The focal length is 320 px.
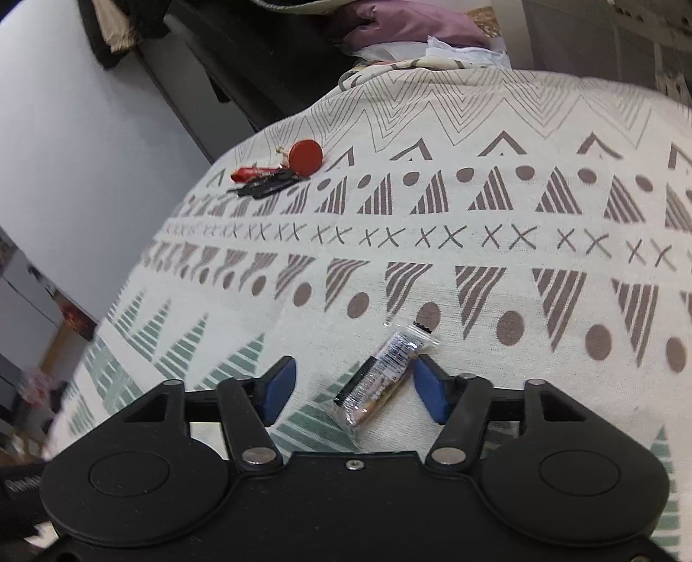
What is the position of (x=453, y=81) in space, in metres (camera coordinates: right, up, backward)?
(0.112, 0.231, -0.302)

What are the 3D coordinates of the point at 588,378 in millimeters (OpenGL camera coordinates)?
(104, -42, -111)

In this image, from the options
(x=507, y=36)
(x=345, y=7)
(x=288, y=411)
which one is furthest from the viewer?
(x=345, y=7)

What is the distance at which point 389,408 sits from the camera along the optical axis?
0.481 ft

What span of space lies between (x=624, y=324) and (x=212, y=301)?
0.302m

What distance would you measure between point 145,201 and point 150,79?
58.4 cm

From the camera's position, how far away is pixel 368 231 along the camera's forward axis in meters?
0.238

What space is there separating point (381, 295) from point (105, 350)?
0.377 m

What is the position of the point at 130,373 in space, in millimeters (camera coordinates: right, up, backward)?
(-237, -94, -272)

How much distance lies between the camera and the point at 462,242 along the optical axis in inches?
7.55

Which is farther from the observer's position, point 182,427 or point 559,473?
point 182,427

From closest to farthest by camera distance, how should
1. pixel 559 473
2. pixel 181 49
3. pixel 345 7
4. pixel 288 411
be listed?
pixel 559 473 < pixel 288 411 < pixel 345 7 < pixel 181 49

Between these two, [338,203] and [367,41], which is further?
[367,41]

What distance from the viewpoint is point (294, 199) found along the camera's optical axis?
316mm

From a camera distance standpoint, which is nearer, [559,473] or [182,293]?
[559,473]

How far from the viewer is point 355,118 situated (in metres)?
0.355

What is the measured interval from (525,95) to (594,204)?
171 mm

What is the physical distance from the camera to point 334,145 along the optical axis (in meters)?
0.352

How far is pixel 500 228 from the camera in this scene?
0.183 metres

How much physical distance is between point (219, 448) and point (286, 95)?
1.555ft

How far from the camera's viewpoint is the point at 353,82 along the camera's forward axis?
0.370 meters

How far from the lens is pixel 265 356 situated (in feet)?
0.674

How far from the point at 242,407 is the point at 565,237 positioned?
18.1cm
